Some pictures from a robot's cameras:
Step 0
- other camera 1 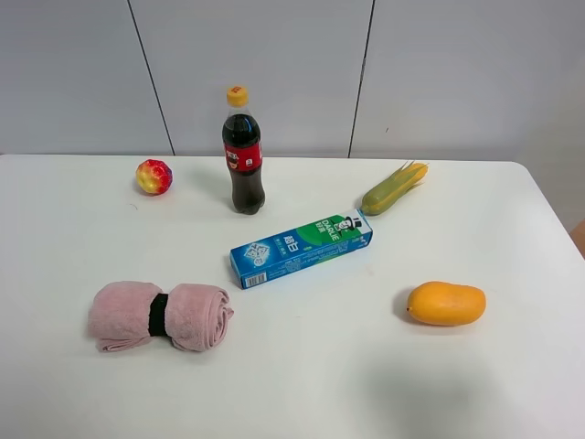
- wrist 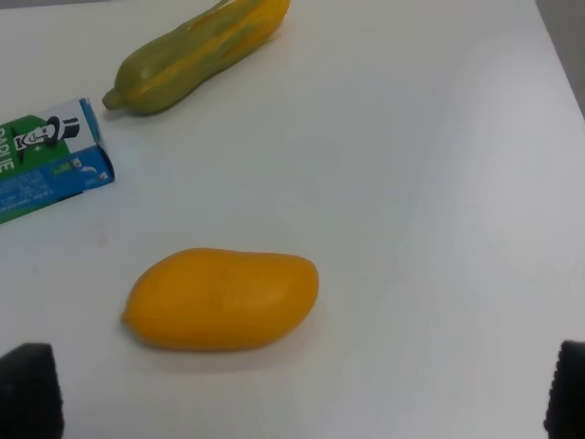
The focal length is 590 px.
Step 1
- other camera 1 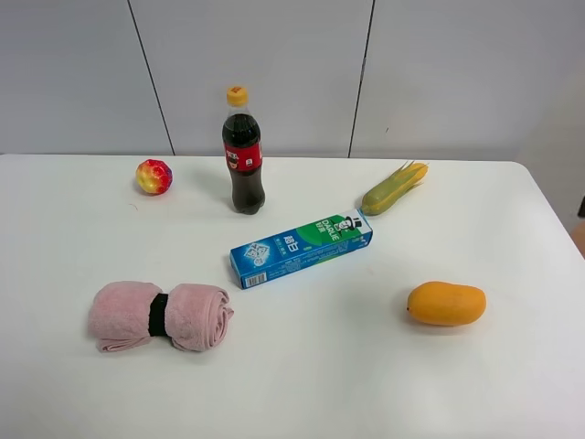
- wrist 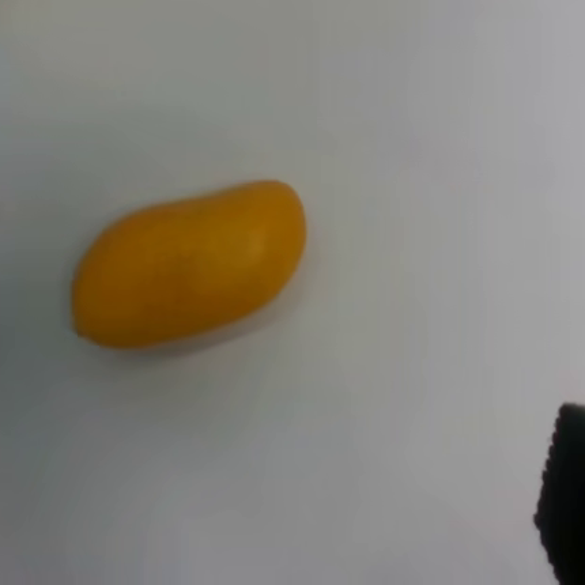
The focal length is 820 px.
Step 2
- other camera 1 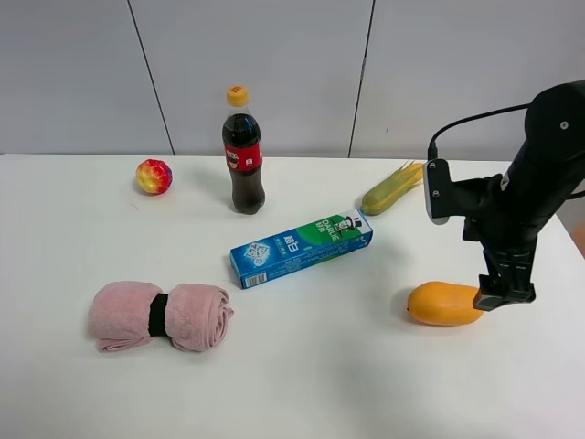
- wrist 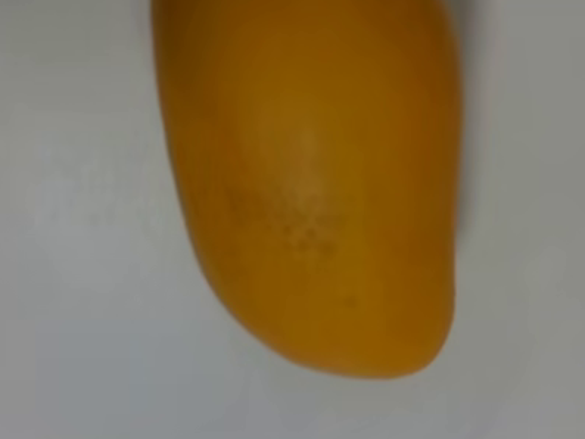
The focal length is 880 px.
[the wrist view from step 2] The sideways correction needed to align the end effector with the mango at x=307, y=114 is 0.2in to the left.
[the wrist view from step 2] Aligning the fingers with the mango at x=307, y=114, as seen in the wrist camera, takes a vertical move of 1.1in up.
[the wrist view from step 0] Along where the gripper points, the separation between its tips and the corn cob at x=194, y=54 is 16.9in.
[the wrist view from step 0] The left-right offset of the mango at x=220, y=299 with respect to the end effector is 1.9in to the left.
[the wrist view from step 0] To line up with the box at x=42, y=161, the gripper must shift left.
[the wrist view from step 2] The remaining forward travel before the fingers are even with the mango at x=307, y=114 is 2.4in.
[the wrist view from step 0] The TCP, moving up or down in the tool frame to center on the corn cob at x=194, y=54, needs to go 1.0in up.
